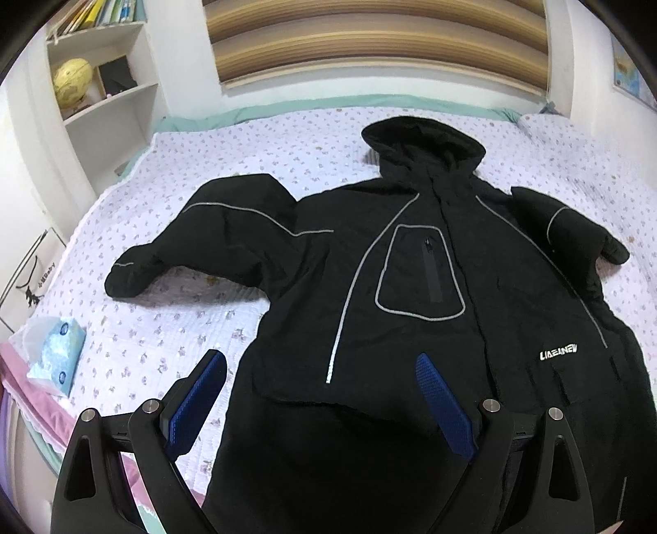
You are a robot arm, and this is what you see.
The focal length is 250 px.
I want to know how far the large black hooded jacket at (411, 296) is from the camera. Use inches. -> I'd estimate 11 inches.
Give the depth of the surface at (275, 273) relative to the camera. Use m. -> Approximately 0.28 meters.
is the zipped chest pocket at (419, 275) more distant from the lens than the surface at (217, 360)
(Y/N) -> Y
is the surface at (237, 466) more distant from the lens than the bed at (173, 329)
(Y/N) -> N
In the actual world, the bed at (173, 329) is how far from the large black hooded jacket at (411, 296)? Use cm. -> The distance is about 32 centimeters.
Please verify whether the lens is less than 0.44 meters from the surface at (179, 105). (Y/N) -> N
